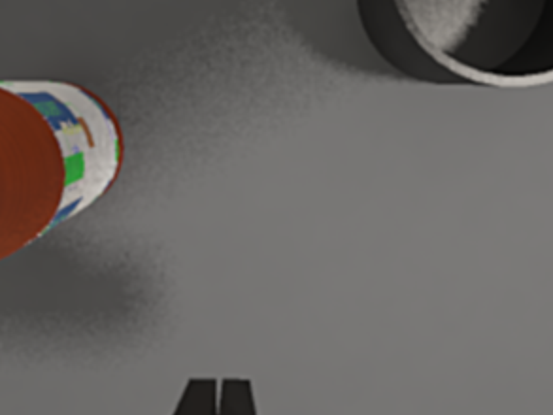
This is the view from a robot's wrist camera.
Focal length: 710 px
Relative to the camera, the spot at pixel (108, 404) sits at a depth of 15 inches.
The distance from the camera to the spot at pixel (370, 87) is 14 inches.
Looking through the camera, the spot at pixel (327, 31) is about 13 inches away.
